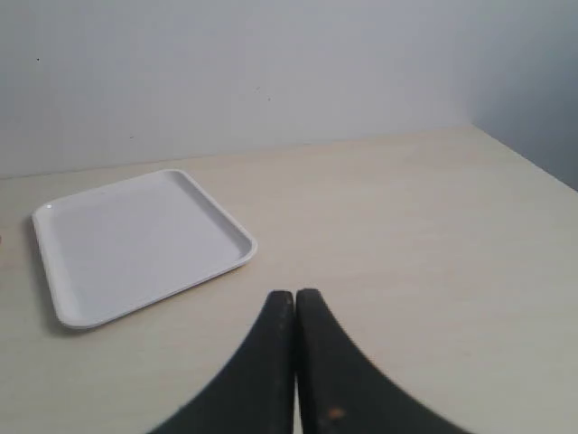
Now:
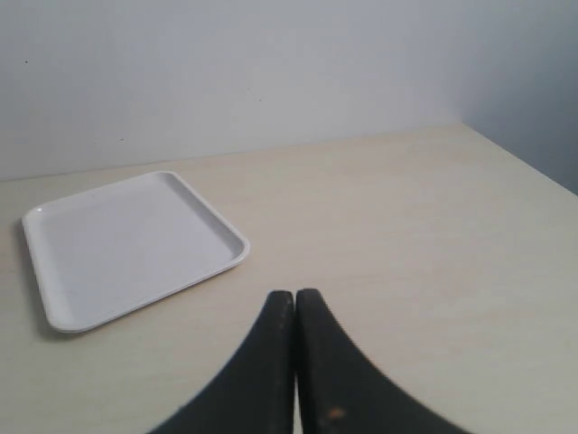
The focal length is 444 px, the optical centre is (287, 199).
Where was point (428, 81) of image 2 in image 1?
[438, 83]
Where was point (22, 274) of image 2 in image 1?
[31, 270]
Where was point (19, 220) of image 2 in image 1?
[29, 216]
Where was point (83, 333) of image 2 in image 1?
[91, 329]
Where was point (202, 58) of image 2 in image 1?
[212, 57]
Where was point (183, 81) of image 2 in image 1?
[193, 81]
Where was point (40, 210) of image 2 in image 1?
[49, 206]
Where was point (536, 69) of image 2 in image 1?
[547, 71]
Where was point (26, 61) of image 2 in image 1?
[38, 59]
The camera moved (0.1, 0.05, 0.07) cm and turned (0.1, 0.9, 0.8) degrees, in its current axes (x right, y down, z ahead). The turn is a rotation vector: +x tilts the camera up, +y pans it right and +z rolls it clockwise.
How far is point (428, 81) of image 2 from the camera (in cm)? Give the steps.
Match in image 1: (438, 83)
Lens distortion: small
Corrected for the turn = (438, 83) rotated by (-0.1, -0.9, -0.8) degrees = (429, 82)
Disparity in x = 429 - 428 = 1 px, too small to triangulate
Estimated depth ~ 70.9 cm
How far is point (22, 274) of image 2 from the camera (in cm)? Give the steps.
Match in image 1: (31, 270)
Lens distortion: small
Corrected for the turn = (31, 270) rotated by (-0.1, -0.9, -0.8) degrees = (23, 275)
Disparity in x = 23 - 22 = 1 px, too small to triangulate
Estimated depth ~ 46.2 cm
